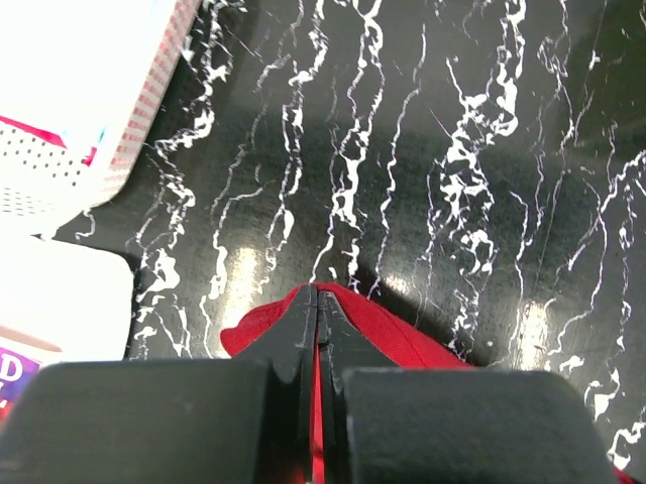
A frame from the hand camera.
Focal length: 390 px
Operator: Find the distance between the spot at pixel <512, 279> and the camera.
Robot: 0.373 m.
Operator: Based on this photo, what's the distance between the spot at pixel <51, 58> and the spot at pixel <89, 333>?
Robot: About 0.255 m.
Operator: How far apart are the spot at pixel <512, 279> and the spot at pixel <155, 114> in real space, point to point?
Robot: Looks like 0.377 m.
Operator: Looking at this photo, what's the depth of the spot at pixel <155, 114>?
Robot: It's roughly 0.378 m from the lens.
Operator: How far from the camera would you say the spot at pixel <126, 153> is?
Robot: Its depth is about 0.343 m.
Operator: What depth would a depth sensor at the camera report for the spot at pixel <402, 37>?
Robot: Looks like 0.367 m.
Operator: Tell me how far it is between the spot at pixel <402, 37> and the spot at pixel <126, 153>.
Robot: Just about 0.273 m.
